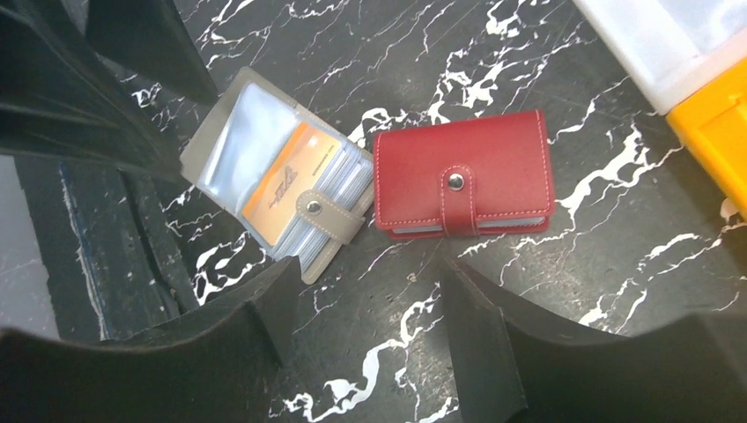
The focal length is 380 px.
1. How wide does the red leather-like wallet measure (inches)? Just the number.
2.8
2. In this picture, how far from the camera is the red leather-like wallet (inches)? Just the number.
8.7
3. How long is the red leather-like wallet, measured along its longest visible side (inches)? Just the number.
4.0
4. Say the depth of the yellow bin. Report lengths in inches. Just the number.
7.3
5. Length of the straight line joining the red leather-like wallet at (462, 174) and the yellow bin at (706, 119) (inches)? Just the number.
4.7
